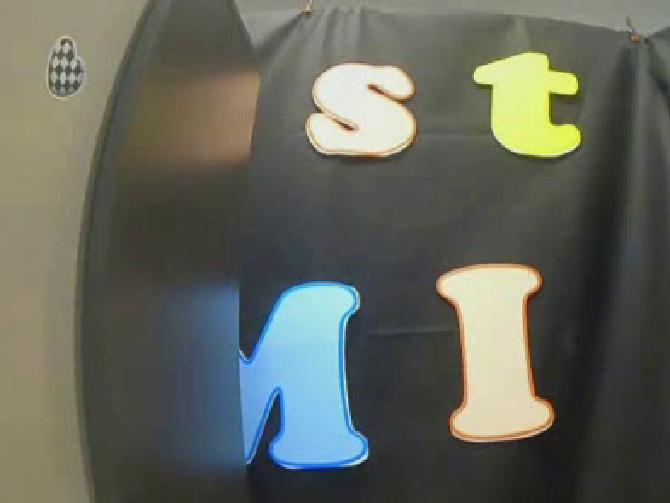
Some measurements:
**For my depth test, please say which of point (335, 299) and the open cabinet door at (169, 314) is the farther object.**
point (335, 299)

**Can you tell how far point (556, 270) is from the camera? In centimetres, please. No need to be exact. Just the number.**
87

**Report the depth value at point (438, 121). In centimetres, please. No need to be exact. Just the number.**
100

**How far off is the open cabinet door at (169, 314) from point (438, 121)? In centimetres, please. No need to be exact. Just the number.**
72

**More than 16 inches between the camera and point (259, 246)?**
yes

